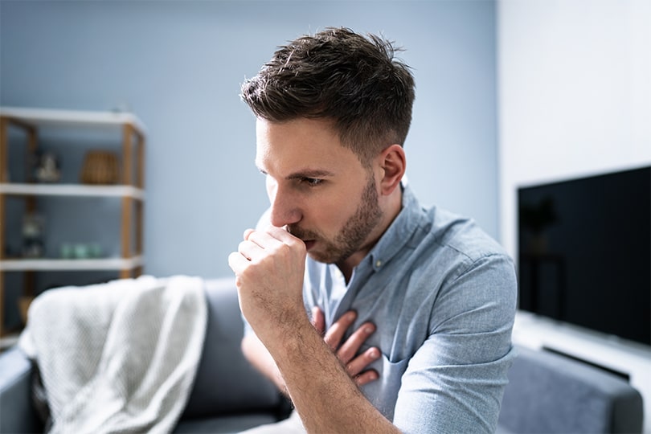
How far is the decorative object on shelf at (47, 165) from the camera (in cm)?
263.5
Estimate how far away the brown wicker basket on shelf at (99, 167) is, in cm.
260.0
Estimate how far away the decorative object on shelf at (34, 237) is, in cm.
261.5
